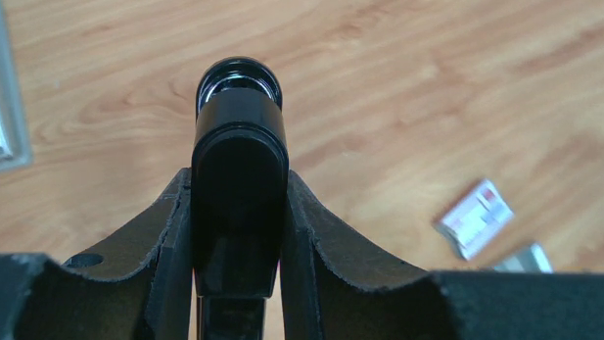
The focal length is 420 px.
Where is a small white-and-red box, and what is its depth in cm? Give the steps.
Position in the image: (475, 218)
Endpoints: (460, 201), (492, 236)
Size in pixels = sqrt((492 - 460)**2 + (236 - 201)**2) = 47 px
Actual size ~ 4.2 cm
Distance = focal length * actual size / size in pixels = 420 * 4.2 / 47 = 37.5 cm
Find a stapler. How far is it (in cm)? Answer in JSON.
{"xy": [239, 116], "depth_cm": 11.6}
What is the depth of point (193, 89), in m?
0.37
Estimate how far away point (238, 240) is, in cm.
12.2
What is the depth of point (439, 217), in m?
0.38
